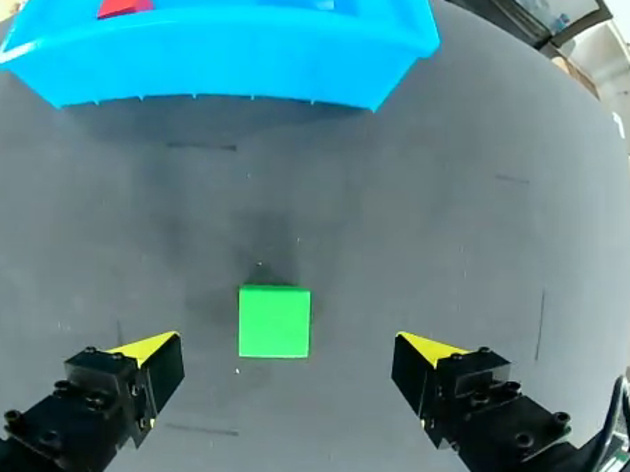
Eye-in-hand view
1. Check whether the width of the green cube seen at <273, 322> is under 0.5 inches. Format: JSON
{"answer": false}
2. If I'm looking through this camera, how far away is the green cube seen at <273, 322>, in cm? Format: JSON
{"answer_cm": 11.4}
